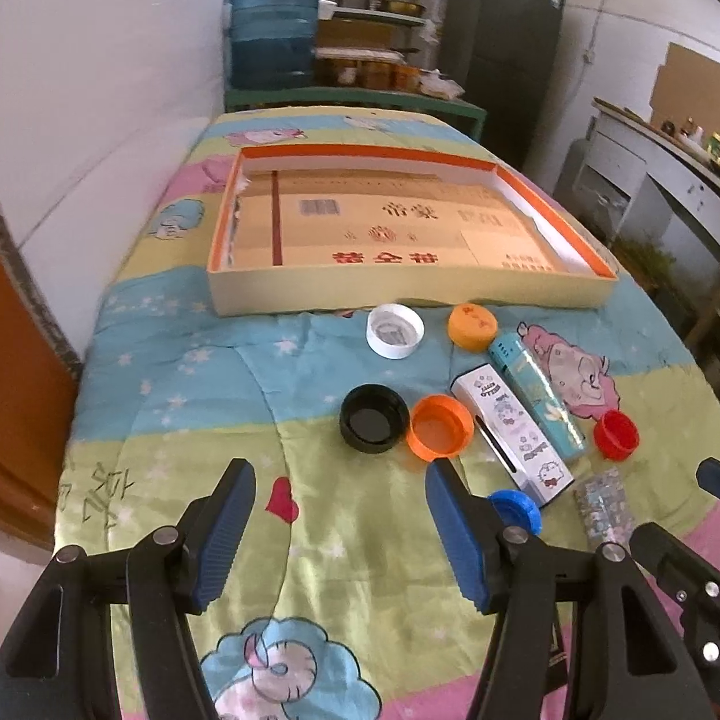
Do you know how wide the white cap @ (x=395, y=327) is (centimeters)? 3.0 centimeters
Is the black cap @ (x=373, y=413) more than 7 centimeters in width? No
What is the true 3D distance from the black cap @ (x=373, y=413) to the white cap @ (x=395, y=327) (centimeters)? 5.8 centimeters
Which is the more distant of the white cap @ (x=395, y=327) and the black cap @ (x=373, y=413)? The white cap
